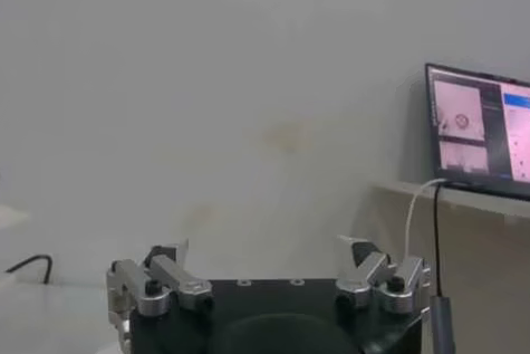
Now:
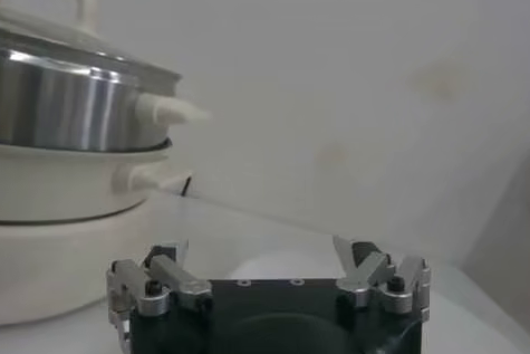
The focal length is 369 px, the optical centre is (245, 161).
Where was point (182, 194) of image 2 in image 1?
[44, 282]
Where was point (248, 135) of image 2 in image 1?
[109, 209]
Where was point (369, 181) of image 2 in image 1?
[235, 237]
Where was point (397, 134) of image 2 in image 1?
[253, 190]
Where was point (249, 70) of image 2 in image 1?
[103, 146]
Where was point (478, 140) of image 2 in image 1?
[321, 186]
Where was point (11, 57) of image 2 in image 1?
out of view
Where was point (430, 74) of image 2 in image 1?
[272, 133]
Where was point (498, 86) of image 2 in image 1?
[329, 139]
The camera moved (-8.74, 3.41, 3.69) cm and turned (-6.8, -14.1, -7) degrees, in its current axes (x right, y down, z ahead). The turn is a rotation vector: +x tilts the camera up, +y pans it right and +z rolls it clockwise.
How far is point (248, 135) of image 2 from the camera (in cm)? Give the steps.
Same point in image 1: (109, 209)
Lens distortion: small
With the camera's turn undone = (109, 209) rotated by (6.8, 14.1, 7) degrees = (204, 153)
Parallax in x = 204 - 248 = -44 px
Pixels from centre = 204 - 245 = -41 px
Depth = (focal length × move right - pixels from centre × move ahead) / parallax = (369 × (-8.74) - (-41) × 3.69) / (-44) = (-3225.06 - (-151.29)) / (-44) = -3073.77 / (-44) = 69.9 cm
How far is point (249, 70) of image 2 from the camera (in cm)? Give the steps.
Same point in image 1: (103, 146)
Lens distortion: small
With the camera's turn undone = (103, 146) rotated by (6.8, 14.1, 7) degrees = (204, 93)
Parallax in x = 204 - 249 = -45 px
Pixels from centre = 204 - 245 = -41 px
Depth = (focal length × move right - pixels from centre × move ahead) / parallax = (369 × (-8.74) - (-41) × 3.69) / (-45) = (-3225.06 - (-151.29)) / (-45) = -3073.77 / (-45) = 68.3 cm
